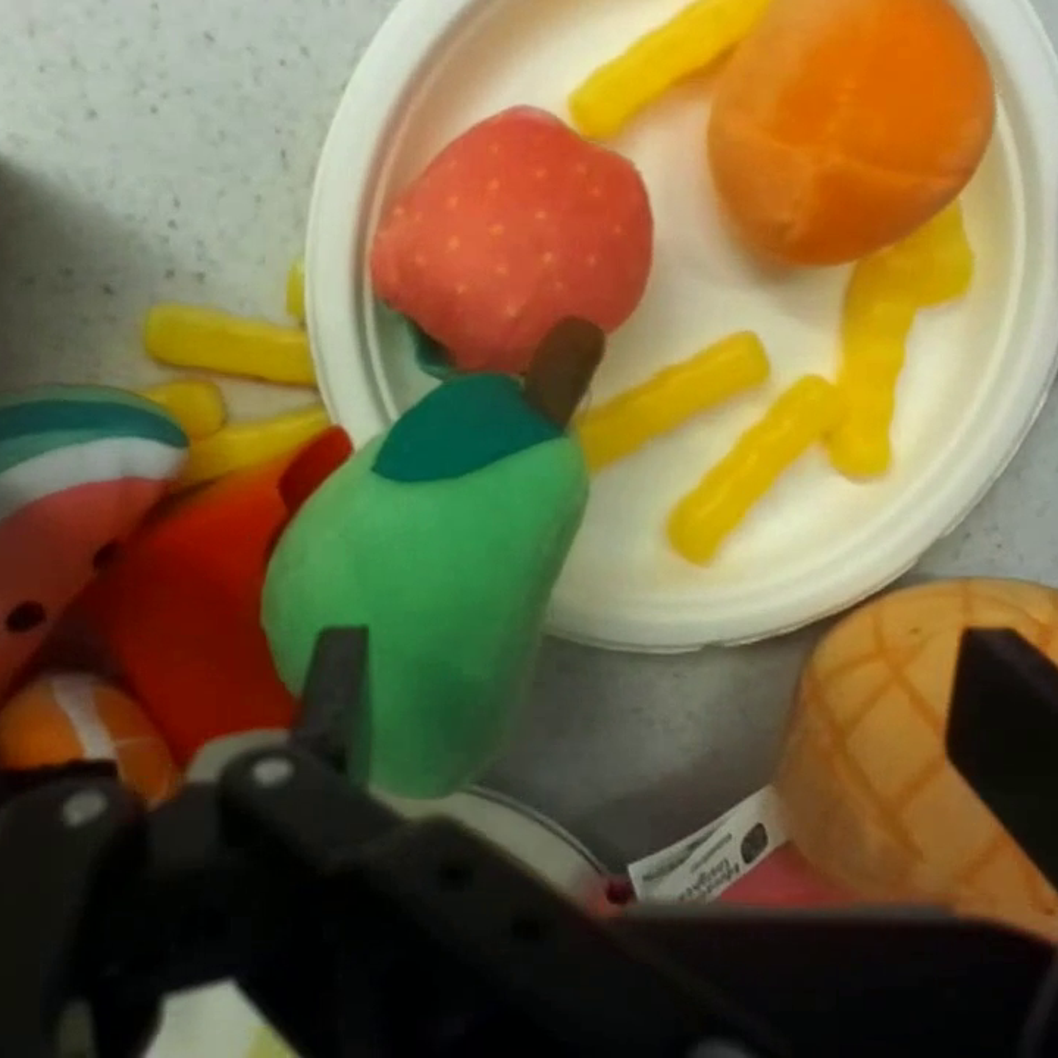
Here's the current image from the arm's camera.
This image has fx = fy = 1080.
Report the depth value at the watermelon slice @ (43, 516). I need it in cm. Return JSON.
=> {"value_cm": 20.0}
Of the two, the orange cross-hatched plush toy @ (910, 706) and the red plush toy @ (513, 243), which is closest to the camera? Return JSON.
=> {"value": "red plush toy"}
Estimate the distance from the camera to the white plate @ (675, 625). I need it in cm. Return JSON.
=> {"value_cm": 26.2}
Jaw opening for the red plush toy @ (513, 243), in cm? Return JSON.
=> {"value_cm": 4.8}
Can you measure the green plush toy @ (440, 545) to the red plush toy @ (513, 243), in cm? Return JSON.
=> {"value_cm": 5.9}
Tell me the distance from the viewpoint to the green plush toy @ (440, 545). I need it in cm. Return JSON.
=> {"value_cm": 18.6}
